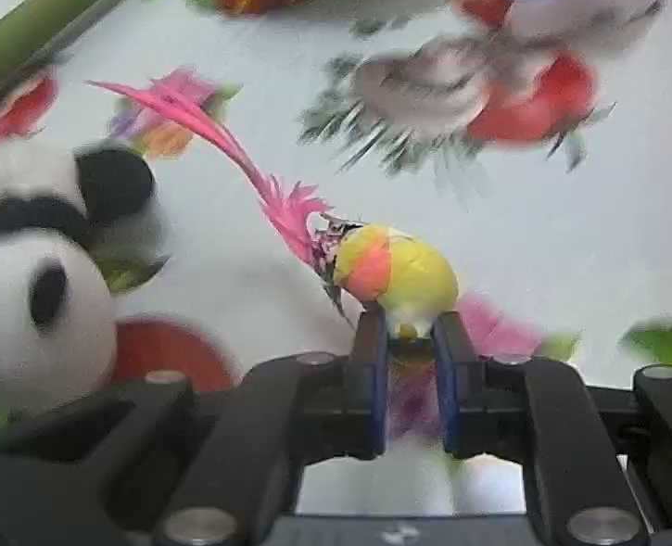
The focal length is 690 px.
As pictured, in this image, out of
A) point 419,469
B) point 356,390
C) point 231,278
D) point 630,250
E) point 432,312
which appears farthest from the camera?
point 231,278

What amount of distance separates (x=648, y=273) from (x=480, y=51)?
0.13 metres

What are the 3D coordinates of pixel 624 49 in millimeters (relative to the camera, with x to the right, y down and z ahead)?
(127, -96, 273)

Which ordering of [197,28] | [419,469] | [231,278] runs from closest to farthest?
[419,469]
[231,278]
[197,28]

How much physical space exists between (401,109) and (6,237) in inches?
6.38

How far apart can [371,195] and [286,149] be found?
0.04 meters

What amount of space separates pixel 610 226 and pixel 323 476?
12.8 centimetres

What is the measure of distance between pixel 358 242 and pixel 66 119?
0.19 m

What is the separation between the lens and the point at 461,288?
0.734 feet

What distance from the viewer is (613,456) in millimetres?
77

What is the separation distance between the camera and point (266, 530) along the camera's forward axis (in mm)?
69

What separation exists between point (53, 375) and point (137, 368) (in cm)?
4.3

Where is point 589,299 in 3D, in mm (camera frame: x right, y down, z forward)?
(81, 10, 212)

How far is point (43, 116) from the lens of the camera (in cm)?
30.5

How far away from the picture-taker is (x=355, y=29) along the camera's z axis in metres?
0.31

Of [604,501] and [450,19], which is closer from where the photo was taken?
[604,501]

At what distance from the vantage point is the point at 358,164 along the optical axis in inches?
10.28

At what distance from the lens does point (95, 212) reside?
23.4 cm

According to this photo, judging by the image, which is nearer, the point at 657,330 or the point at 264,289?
the point at 657,330

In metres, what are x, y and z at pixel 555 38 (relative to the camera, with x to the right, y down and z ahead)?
(0.097, -0.103, 0.283)

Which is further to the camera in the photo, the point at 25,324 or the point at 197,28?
the point at 197,28

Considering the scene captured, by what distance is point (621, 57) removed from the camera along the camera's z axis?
0.887ft

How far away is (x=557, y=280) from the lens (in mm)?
219
